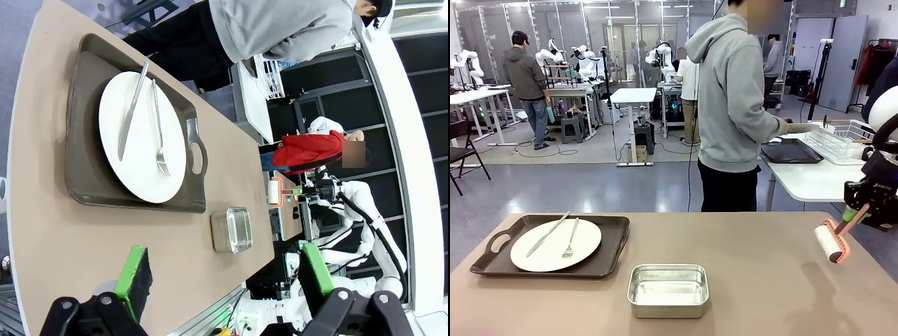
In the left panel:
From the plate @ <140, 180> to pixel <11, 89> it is 1140 mm.
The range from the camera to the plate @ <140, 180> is 463 mm.
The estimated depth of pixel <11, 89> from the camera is 1020 mm.
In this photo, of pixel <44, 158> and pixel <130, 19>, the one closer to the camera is pixel <44, 158>.
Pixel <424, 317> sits 2952 mm from the camera.
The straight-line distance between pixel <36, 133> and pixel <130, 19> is 1984 mm.
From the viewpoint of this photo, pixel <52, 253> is 287 mm away.
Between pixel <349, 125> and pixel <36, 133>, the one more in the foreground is pixel <36, 133>.
